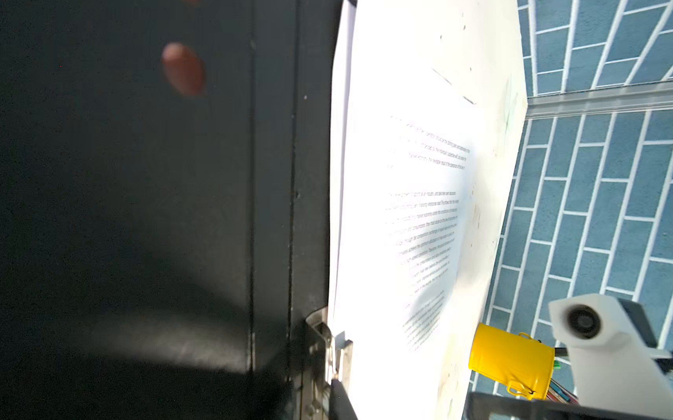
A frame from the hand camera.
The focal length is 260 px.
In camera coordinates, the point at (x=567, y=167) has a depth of 0.603 m.
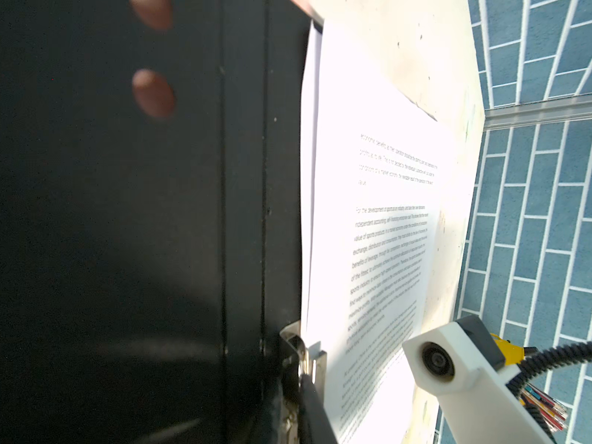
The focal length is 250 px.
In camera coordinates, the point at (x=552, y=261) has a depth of 0.523 m.
